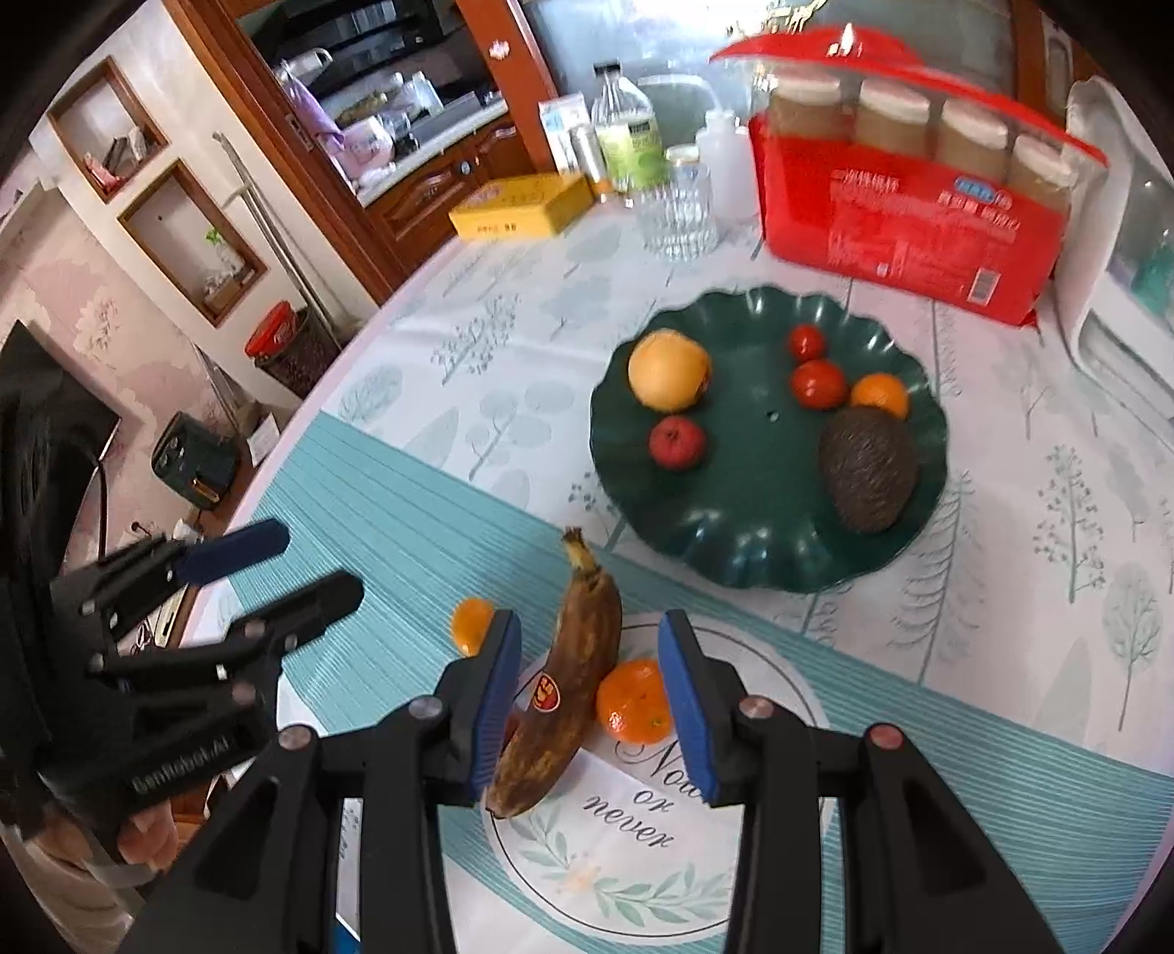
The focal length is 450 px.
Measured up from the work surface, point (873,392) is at 38 mm.
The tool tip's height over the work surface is 129 mm.
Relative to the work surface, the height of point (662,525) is 20 mm.
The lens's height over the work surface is 256 mm.
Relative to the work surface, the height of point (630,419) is 16 mm.
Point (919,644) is 0 mm above the work surface.
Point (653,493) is 16 mm above the work surface.
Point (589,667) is 33 mm above the work surface.
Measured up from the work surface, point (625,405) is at 18 mm.
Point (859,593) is 0 mm above the work surface.
